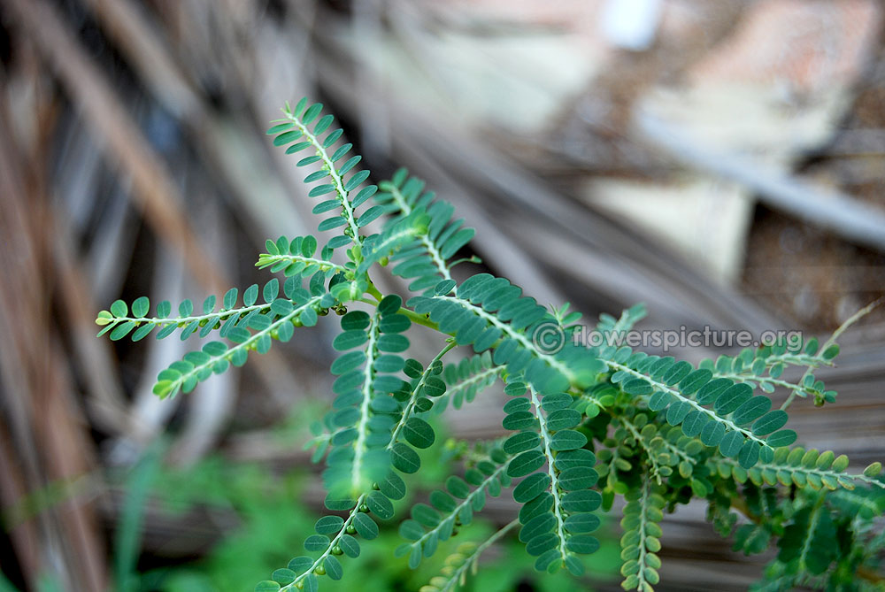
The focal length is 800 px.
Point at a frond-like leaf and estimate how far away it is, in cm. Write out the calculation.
Position in the image: (365, 397)
Endpoints: (350, 495), (383, 300)
Span in the image = √((383 − 350)² + (495 − 300)²) = 198 px
True span ≈ 5.5 cm
Depth = focal length × true span ÷ span in the image = 800 × 5.5 ÷ 198 = 22.2 cm
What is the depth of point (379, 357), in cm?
22.6
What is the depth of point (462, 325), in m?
0.23
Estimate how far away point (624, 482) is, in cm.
28.5
